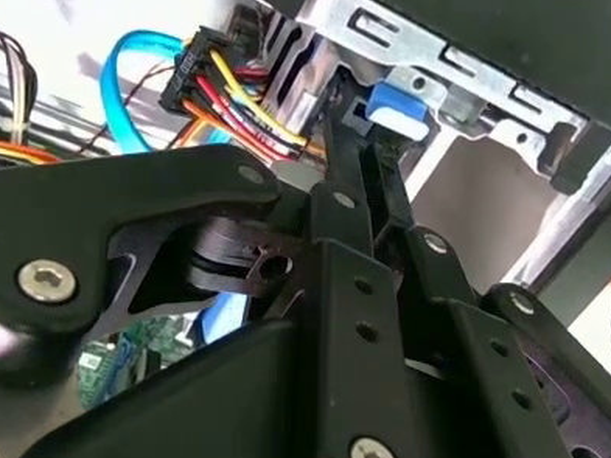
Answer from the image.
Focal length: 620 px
The surface at (53,114) lies at roughly 12.3 inches from the camera.
distance from the surface at (103,382) to the surface at (53,114) is roughly 6.9 inches
Of the pair the surface at (299,92) and the surface at (45,345), the one farther out is the surface at (299,92).
Measured from the camera, the closer of the surface at (103,382) and the surface at (510,174) is the surface at (510,174).
The camera is separated from the surface at (602,275) by 7.3 inches.
The estimated depth of the surface at (349,115) from the camera is 6.6 inches.
The distance separating the surface at (45,345) and the surface at (510,174) is roughly 8.0 inches.
